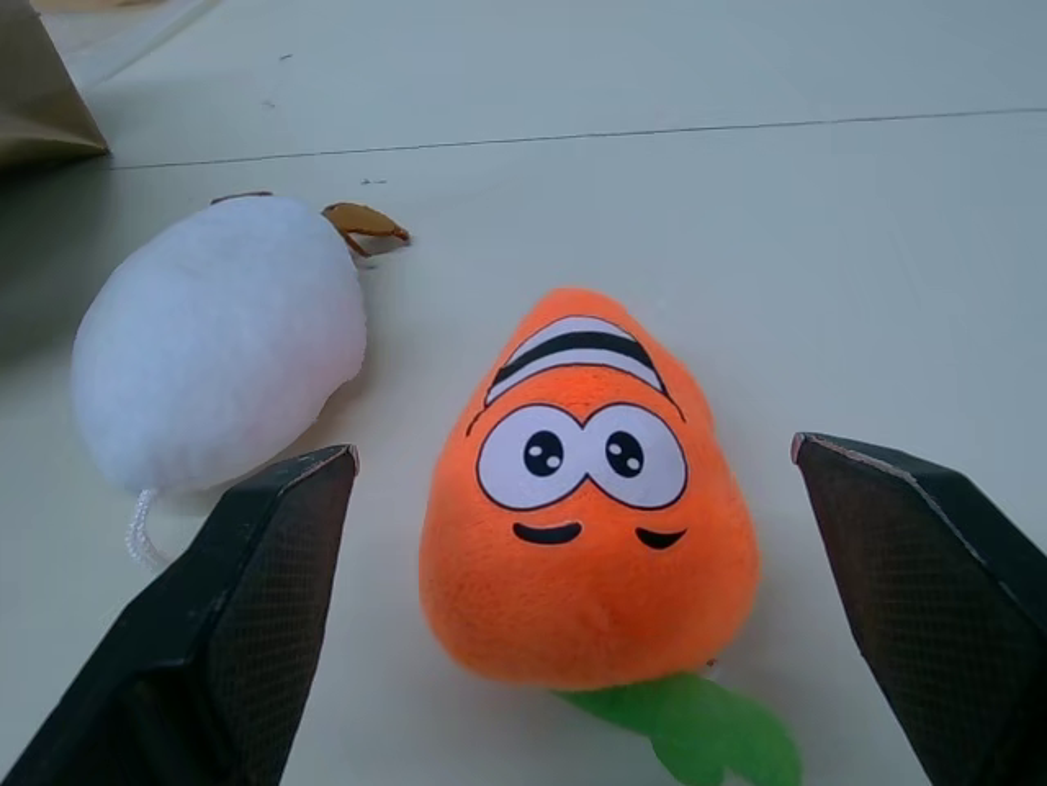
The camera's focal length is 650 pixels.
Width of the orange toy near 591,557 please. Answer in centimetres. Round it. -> Approx. 6 centimetres
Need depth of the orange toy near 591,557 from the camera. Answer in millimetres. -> Approx. 105 millimetres
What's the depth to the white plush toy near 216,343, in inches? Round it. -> Approx. 6 inches
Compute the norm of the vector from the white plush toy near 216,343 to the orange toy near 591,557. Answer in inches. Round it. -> Approx. 4 inches
